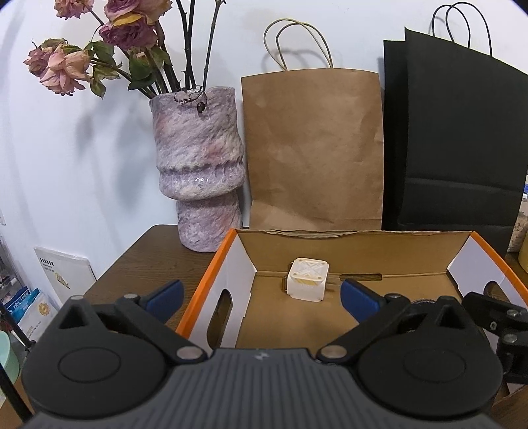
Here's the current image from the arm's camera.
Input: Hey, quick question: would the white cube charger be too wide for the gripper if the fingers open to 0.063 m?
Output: Nope
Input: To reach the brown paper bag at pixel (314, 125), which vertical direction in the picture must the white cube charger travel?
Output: Up
